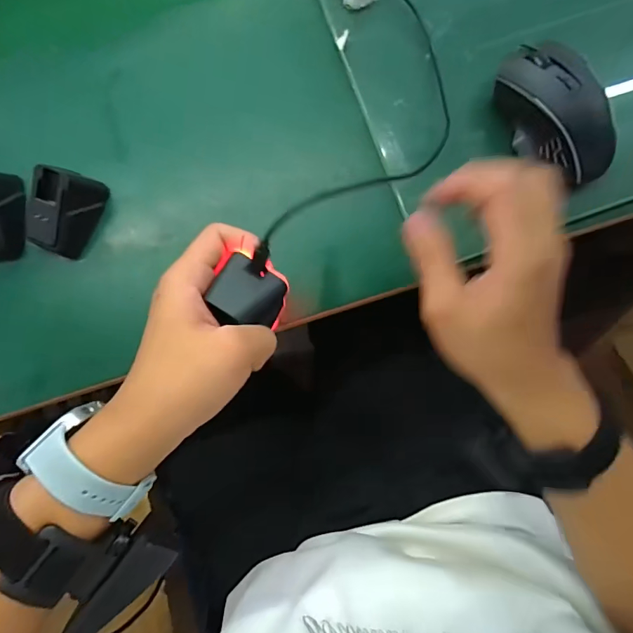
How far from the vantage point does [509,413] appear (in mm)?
263

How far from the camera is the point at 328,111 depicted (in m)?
0.36

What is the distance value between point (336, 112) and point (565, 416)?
300 mm

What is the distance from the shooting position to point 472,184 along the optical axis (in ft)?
0.74

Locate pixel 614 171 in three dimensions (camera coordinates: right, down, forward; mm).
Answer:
(253, -123, 347)

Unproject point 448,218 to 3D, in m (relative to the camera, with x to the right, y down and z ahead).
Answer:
(0.077, -0.057, 0.238)

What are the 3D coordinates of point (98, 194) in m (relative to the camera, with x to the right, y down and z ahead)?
(-0.181, -0.102, 0.340)

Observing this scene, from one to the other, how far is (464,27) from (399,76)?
69mm

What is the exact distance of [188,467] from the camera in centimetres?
52.3

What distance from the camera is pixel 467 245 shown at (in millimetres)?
233

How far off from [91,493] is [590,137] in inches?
16.15

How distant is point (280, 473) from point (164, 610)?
184mm

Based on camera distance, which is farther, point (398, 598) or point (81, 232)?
point (81, 232)

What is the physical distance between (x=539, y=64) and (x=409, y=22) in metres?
0.12

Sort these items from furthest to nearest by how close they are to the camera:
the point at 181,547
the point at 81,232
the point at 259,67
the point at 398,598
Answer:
the point at 181,547 > the point at 259,67 > the point at 81,232 > the point at 398,598

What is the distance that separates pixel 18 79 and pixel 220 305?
36.0cm

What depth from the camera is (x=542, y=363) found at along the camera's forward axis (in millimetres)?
257

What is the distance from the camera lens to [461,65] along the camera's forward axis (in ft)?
1.15

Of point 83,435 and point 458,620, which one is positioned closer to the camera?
point 83,435

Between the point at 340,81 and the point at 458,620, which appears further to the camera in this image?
the point at 340,81

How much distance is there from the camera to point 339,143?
36.5cm

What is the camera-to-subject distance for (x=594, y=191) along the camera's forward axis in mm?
349

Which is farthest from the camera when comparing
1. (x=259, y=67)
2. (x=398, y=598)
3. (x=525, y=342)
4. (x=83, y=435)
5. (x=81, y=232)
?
(x=259, y=67)
